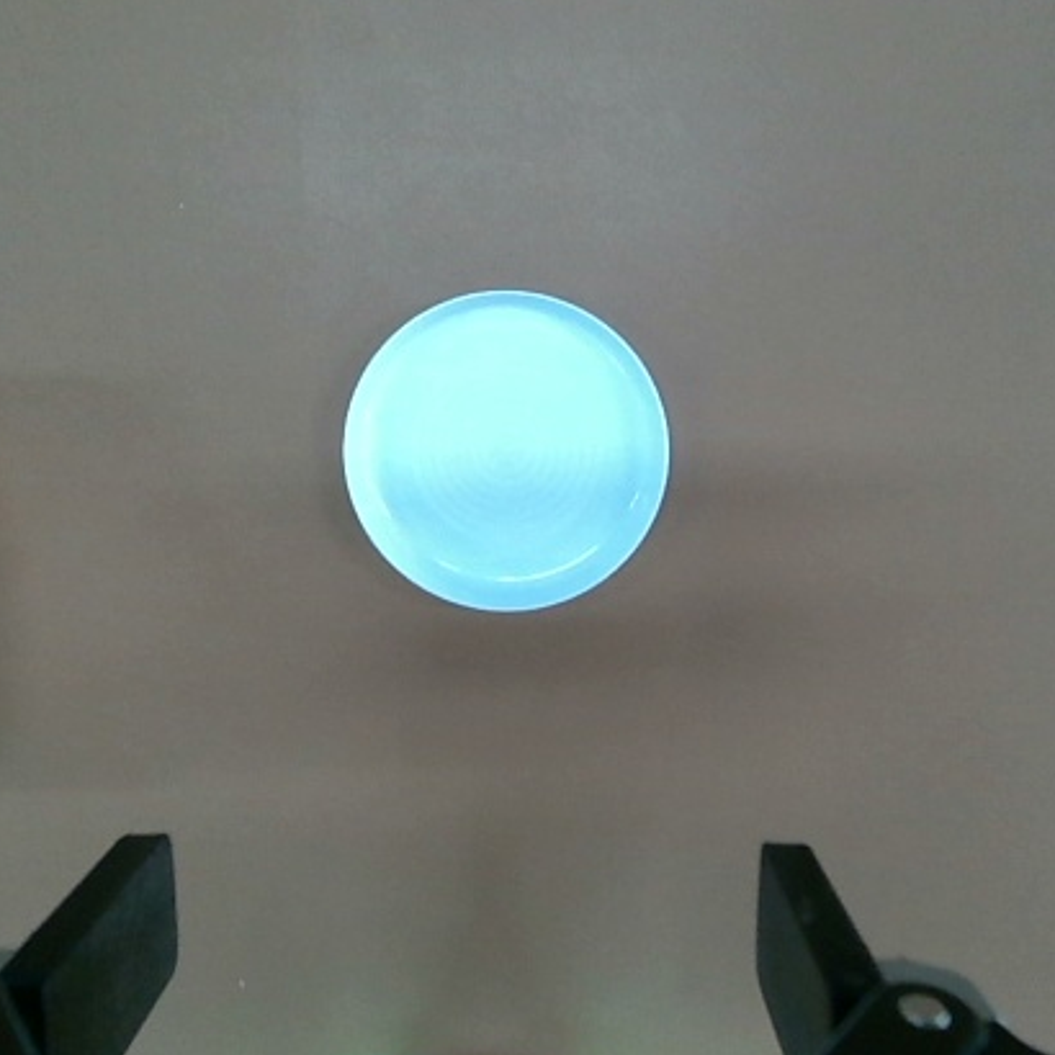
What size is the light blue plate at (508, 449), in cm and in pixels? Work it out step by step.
Actual span ≈ 18.6 cm
Edge pixels: (343, 451), (670, 451)
Span in pixels = 670 − 343 = 327 px
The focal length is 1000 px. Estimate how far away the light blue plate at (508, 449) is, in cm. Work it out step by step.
Depth = focal length × actual span ÷ span in pixels = 1000 × 18.6 ÷ 327 = 56.9 cm
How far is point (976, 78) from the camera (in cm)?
54.4
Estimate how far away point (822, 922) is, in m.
0.12
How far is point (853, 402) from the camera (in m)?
0.58
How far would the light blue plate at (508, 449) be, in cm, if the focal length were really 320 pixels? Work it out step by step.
Depth = focal length × actual span ÷ span in pixels = 320 × 18.6 ÷ 327 = 18.2 cm
